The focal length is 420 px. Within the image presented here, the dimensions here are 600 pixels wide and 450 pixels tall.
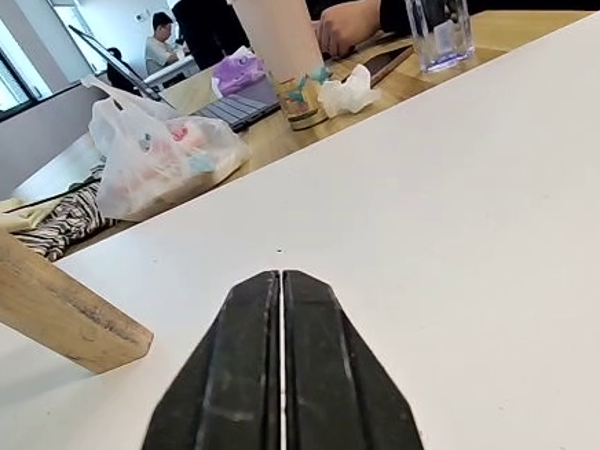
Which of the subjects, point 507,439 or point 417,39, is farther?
point 417,39

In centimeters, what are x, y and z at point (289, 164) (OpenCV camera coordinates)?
(-1.0, -5.7, 40.8)

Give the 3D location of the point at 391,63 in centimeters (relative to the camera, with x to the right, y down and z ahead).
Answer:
(12.2, -21.6, 60.3)

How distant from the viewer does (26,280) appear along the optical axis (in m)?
0.18

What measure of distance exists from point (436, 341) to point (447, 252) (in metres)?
0.06

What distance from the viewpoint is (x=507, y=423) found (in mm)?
129

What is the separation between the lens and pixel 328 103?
520 mm

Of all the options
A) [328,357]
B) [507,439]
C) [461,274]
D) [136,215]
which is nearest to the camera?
[328,357]

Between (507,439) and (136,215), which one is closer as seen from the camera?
(507,439)

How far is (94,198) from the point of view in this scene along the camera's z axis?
562 millimetres

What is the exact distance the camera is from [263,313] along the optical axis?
76mm

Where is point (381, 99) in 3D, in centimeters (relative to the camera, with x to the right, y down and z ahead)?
(9.4, -14.3, 51.0)

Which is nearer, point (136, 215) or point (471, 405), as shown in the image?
point (471, 405)

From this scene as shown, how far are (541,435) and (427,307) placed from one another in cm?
6.7

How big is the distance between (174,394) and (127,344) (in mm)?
179

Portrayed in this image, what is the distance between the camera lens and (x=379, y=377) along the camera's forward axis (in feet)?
0.21

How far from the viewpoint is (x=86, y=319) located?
0.20m

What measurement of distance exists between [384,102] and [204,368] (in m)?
0.47

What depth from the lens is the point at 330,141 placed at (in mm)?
416

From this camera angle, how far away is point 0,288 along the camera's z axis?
0.18 metres

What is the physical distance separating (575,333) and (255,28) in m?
0.45

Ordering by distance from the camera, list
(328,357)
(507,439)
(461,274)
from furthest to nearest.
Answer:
(461,274) → (507,439) → (328,357)
